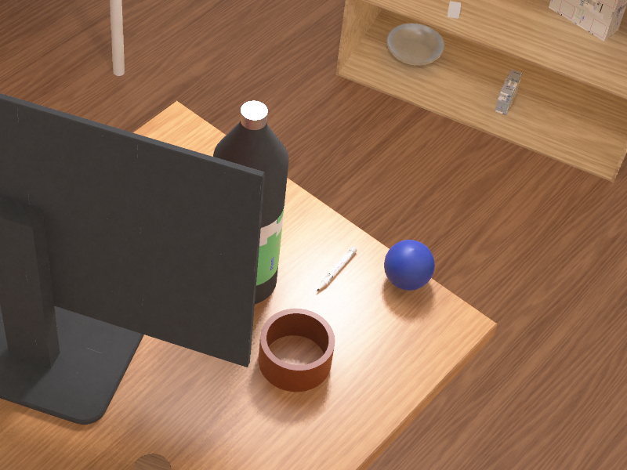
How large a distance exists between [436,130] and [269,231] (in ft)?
5.435

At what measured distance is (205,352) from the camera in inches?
58.81

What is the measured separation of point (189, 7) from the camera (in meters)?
3.375

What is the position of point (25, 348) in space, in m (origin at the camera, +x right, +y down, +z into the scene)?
(-0.343, 0.135, 1.561)

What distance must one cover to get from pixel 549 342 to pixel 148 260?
62.02 inches

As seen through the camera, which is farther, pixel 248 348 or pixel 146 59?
pixel 146 59

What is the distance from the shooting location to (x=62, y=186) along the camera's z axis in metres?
1.346

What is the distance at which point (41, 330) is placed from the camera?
1.520 meters

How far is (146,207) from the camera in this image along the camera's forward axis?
132.7 cm

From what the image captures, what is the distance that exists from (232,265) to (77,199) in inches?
6.83

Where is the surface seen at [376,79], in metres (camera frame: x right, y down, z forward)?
(0.157, -0.386, 3.255)

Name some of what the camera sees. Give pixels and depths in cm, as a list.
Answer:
- ball [409,265]: 166.2 cm

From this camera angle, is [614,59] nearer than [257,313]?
No

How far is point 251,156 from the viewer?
147.9cm

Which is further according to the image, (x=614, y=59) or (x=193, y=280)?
(x=614, y=59)

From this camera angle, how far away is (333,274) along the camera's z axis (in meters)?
1.707

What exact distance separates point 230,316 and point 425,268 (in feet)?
1.115

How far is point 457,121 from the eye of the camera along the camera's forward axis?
10.478 ft
